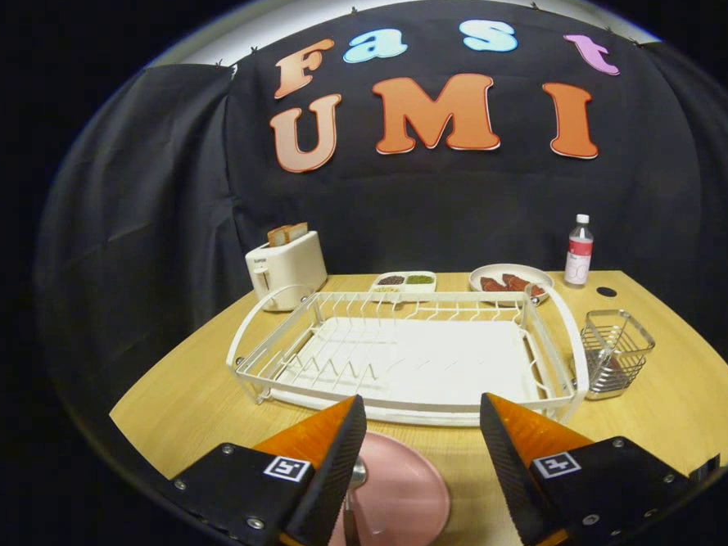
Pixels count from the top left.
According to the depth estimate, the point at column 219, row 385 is 0.370 m from the camera.
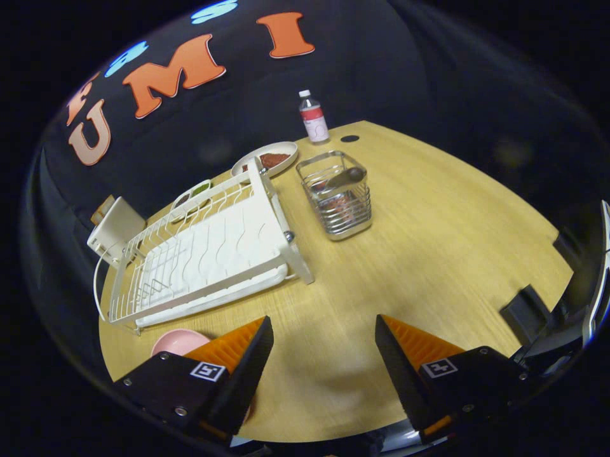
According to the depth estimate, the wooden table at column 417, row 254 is 0.223 m from the camera.
